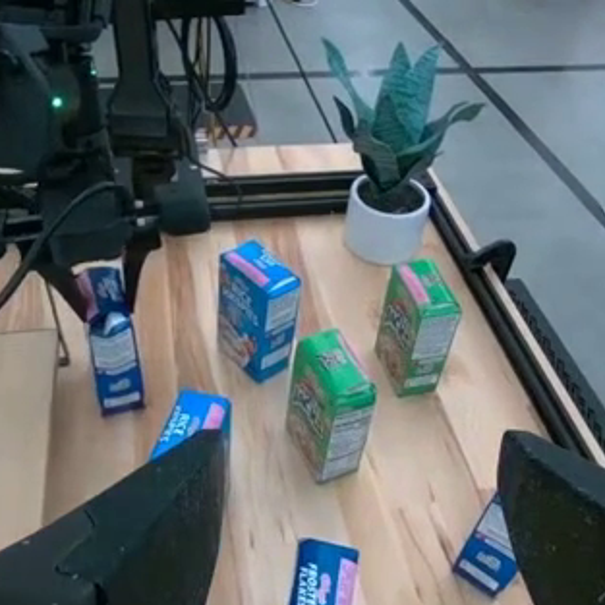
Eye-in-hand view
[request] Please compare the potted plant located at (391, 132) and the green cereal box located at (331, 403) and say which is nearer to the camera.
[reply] The green cereal box.
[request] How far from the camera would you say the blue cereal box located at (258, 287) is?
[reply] Around 57 centimetres.
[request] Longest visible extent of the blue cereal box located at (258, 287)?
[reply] Around 14 centimetres.
